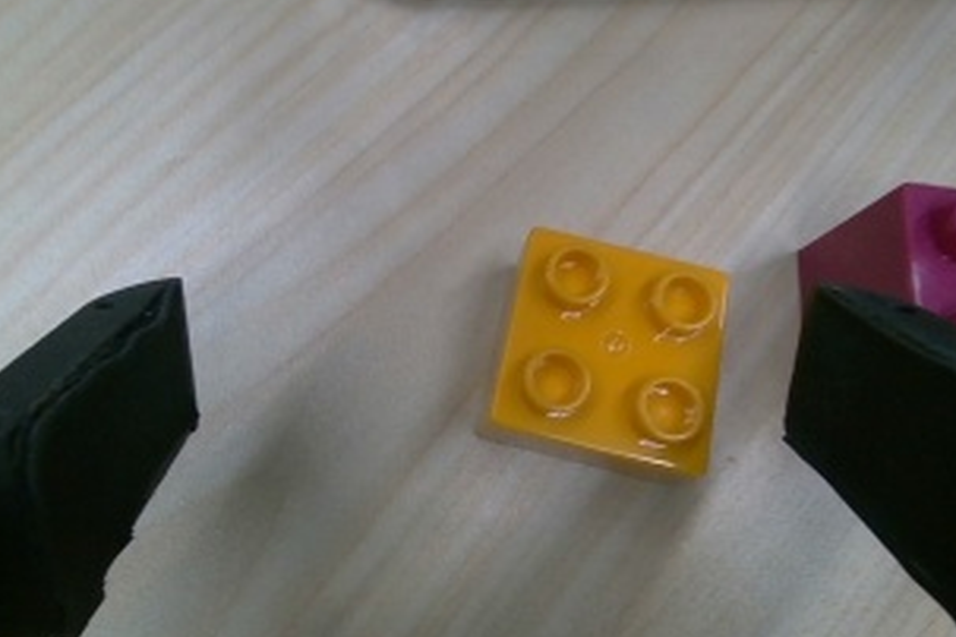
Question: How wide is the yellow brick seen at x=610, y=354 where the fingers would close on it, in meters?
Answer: Approximately 0.032 meters

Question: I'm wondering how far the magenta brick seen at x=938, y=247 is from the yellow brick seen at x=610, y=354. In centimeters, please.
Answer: Approximately 4.8 centimeters

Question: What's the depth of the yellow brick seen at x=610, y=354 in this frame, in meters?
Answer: Approximately 0.103 meters

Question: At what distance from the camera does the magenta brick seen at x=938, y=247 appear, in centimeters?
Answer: Approximately 9.6 centimeters

